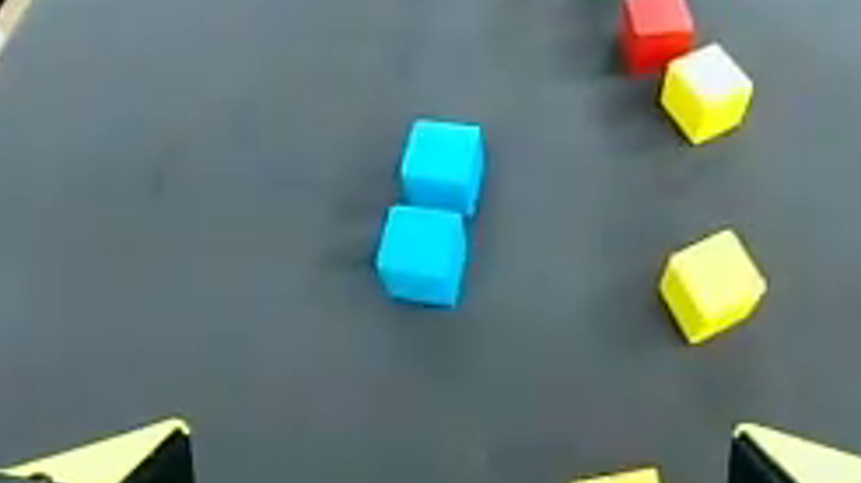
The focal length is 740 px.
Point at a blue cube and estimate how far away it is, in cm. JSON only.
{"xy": [428, 246], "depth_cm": 30.2}
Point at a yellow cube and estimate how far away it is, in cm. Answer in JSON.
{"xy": [715, 281], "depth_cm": 27.7}
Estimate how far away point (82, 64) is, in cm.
42.5
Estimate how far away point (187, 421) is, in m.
0.296
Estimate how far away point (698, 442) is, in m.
0.270
